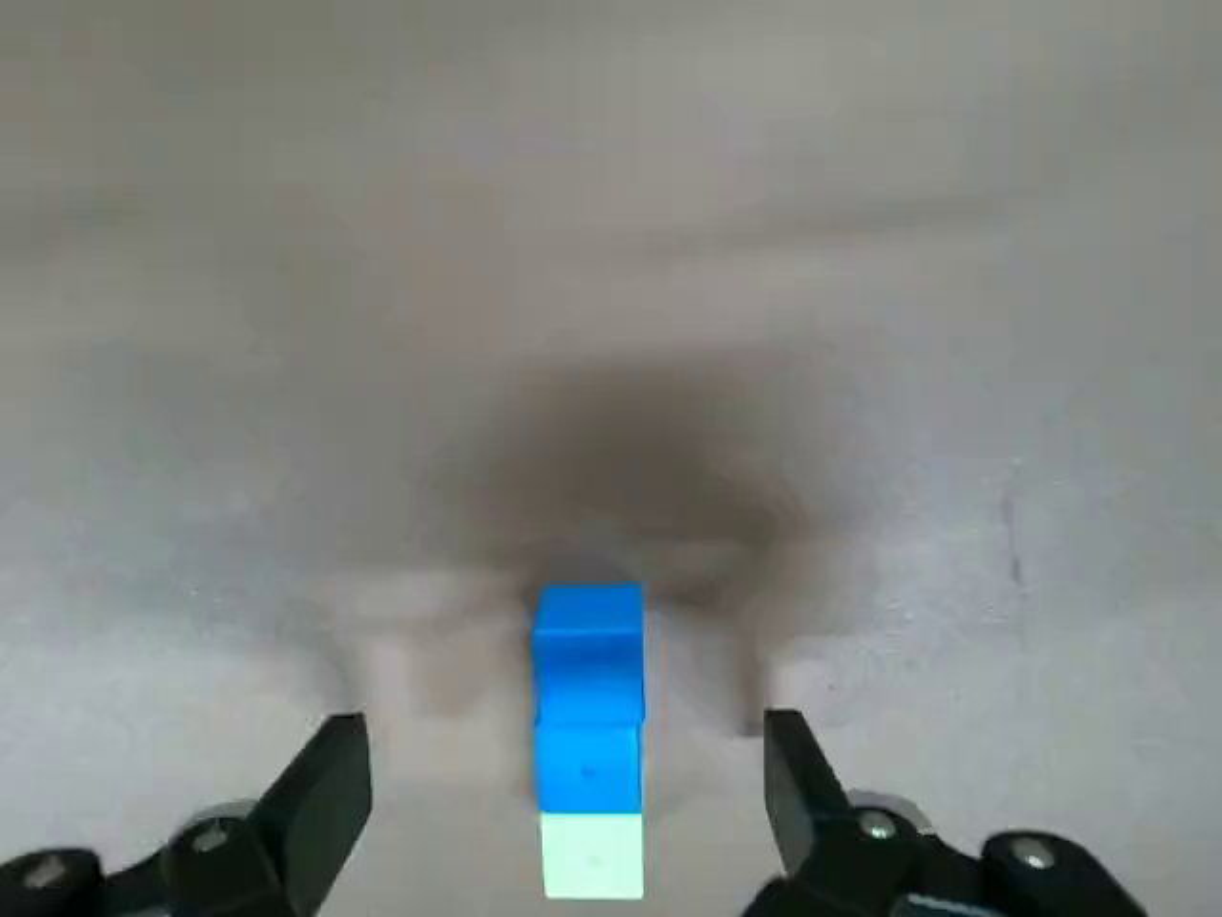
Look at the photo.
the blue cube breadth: 1.9 cm.
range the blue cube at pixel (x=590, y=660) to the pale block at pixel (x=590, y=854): 3.9 cm.
